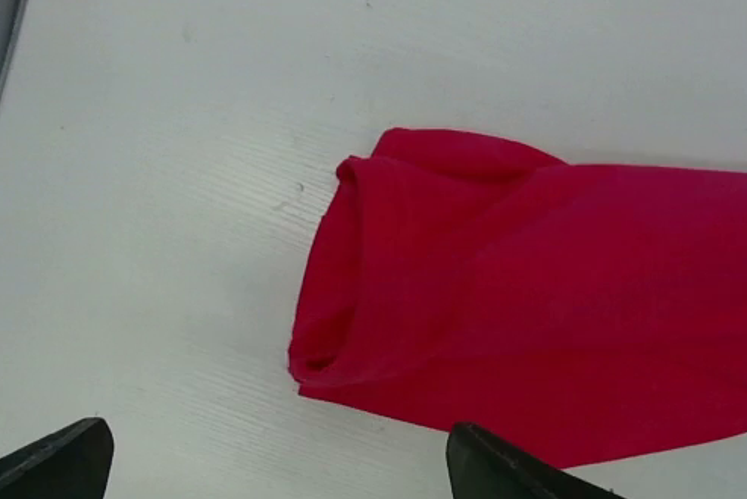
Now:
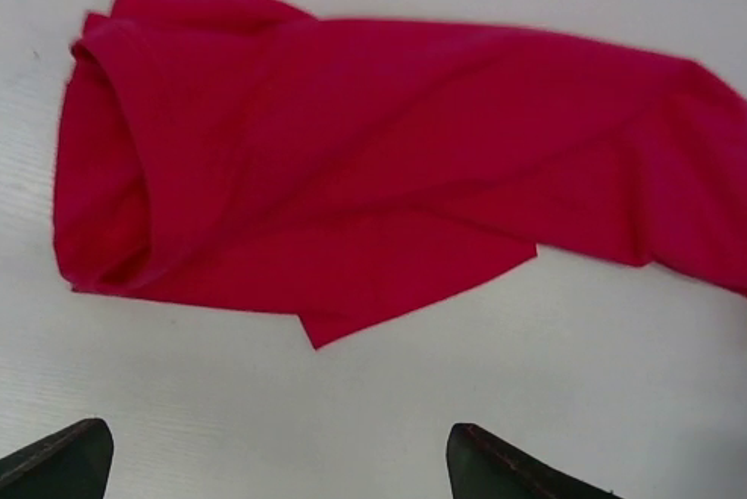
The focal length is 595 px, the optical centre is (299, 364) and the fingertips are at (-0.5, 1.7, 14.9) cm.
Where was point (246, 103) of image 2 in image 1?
[481, 240]
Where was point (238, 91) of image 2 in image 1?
[476, 228]
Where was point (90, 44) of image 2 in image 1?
[357, 171]
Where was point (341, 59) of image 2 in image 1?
[588, 205]
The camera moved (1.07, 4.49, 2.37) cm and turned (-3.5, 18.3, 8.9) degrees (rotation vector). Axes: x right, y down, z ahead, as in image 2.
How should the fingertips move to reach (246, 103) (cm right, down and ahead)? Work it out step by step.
Match in image 1: (481, 240)
Lens distortion: small
With the camera's turn undone = (481, 240) rotated by (3.5, -18.3, -8.9) degrees = (264, 195)
Disparity in y = 195 − 103 = 92 px
Pixels from centre = 195 − 364 = -169 px
Depth = (focal length × move down − pixels from centre × move ahead) ÷ disparity = (595 × 4.49 − (-169) × 2.37) ÷ 92 = (2671.55 − (-400.53)) ÷ 92 = 3072.08 ÷ 92 = 33.4 cm
Right of the camera = (x − centre x) × depth ÷ focal length = (246 − 299) × 33.4 ÷ 595 = -3.0 cm
Down from the camera = (y − centre y) × depth ÷ focal length = (103 − 364) × 33.4 ÷ 595 = -14.7 cm
From the fingertips = (right, down, depth) − fingertips = (-3.0, -14.7, 33.4) − (-0.5, 1.7, 14.9) = (-2.5, -16.4, 18.5) cm
Between the fingers? no
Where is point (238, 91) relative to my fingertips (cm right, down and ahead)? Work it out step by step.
Match in image 1: (476, 228)
Lens distortion: small
With the camera's turn undone = (476, 228) rotated by (3.5, -18.3, -8.9) degrees = (258, 184)
Disparity in y = 184 − 91 = 93 px
Pixels from centre = 184 − 364 = -180 px
Depth = (focal length × move down − pixels from centre × move ahead) ÷ disparity = (595 × 4.49 − (-180) × 2.37) ÷ 93 = (2671.55 − (-426.6)) ÷ 93 = 3098.15 ÷ 93 = 33.3 cm
Right of the camera = (x − centre x) × depth ÷ focal length = (238 − 299) × 33.3 ÷ 595 = -3.4 cm
Down from the camera = (y − centre y) × depth ÷ focal length = (91 − 364) × 33.3 ÷ 595 = -15.3 cm
From the fingertips = (right, down, depth) − fingertips = (-3.4, -15.3, 33.3) − (-0.5, 1.7, 14.9) = (-2.9, -17.0, 18.4) cm
Between the fingers? no
